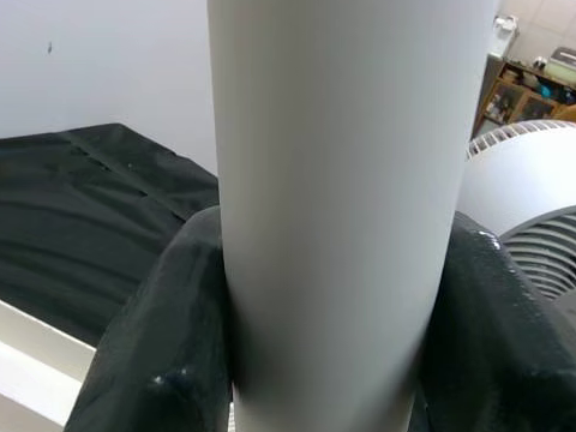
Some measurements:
The distance from the camera to point (375, 341) is 65 mm.
The distance between the lens and point (72, 133) is 592 mm.
The estimated distance from point (51, 136) to point (384, 291) is 590 mm.
Of point (384, 291) and point (41, 361), the camera is farther from point (41, 361).
The distance from point (41, 361) to point (72, 133) is 366 mm.
The estimated distance from point (331, 325) to point (375, 341) is 7 mm.
Seen from the camera, point (331, 325) lies at a depth of 63 mm.
The camera is separated from point (51, 136) by 564 mm.
